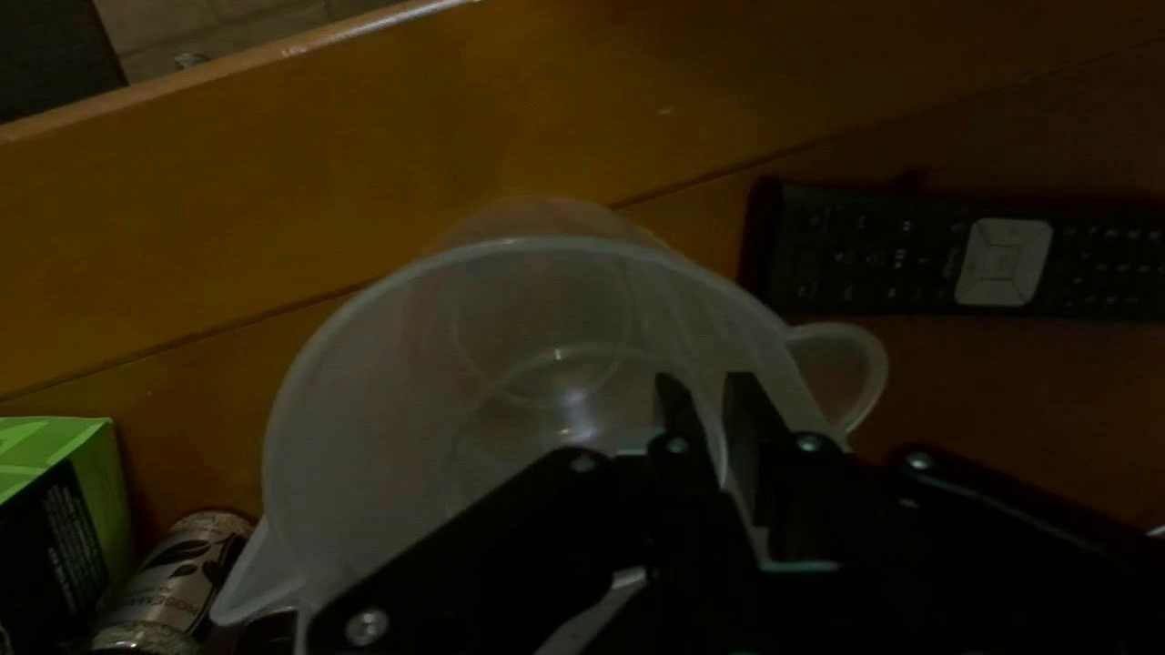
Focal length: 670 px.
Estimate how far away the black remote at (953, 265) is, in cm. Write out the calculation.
True size ~ 4.3 cm
Edges: (950, 313), (958, 199)
Size in pixels = sqrt((958 - 950)**2 + (313 - 199)**2) = 114 px
Distance from the camera = focal length * true size / size in pixels = 670 * 4.3 / 114 = 25.3 cm
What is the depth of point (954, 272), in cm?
24.9
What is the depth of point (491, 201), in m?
0.246
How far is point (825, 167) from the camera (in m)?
0.257
